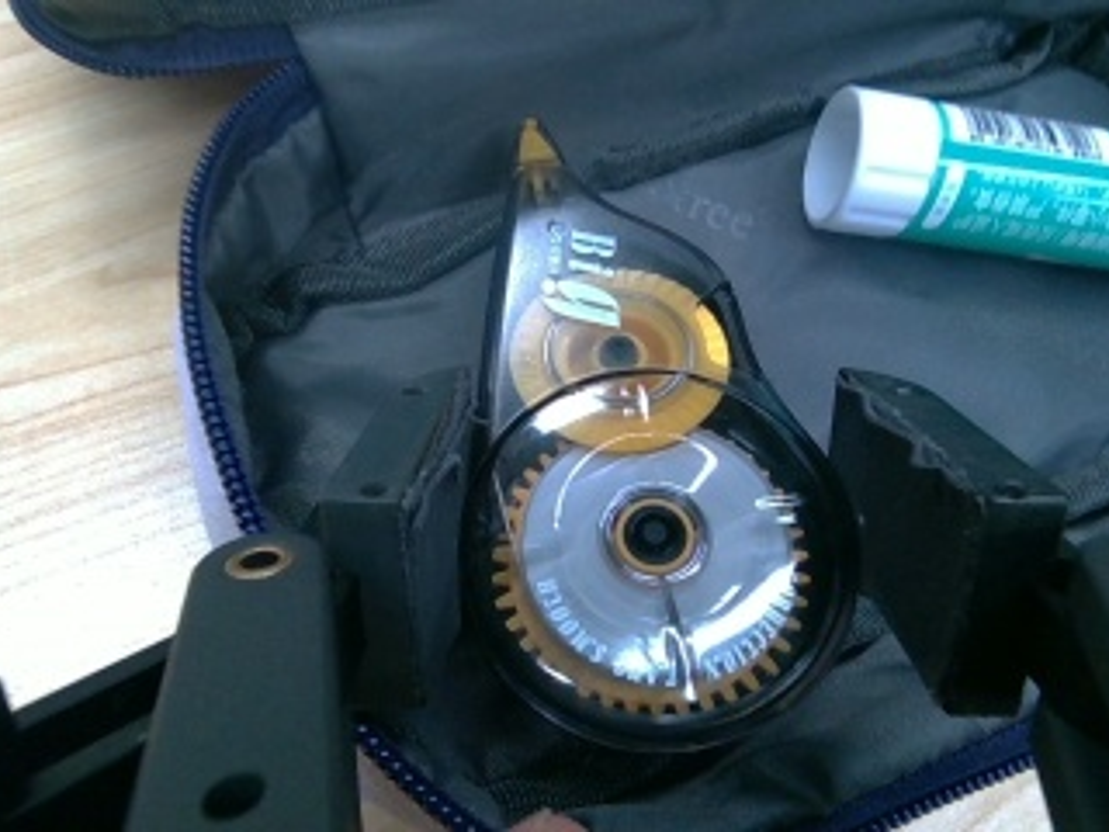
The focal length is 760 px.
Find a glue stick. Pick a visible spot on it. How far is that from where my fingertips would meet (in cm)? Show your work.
Where the fingertips would meet: pixel (646, 429), depth ~ 11.2 cm
Glue stick: pixel (1037, 182), depth ~ 13.1 cm
Ahead = object depth - fingertip depth = 13.1 - 11.2 = 1.9 cm
Right of the fingertips ~ 7.1 cm
Down from the fingertips ~ -4.3 cm
Distance = sqrt(ahead**2 + right**2 + down**2) = sqrt(1.9**2 + 7.1**2 + (-4.3)**2) = 8.5 cm
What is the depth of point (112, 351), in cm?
12.8
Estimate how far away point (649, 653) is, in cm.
8.4
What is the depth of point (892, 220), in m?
0.135
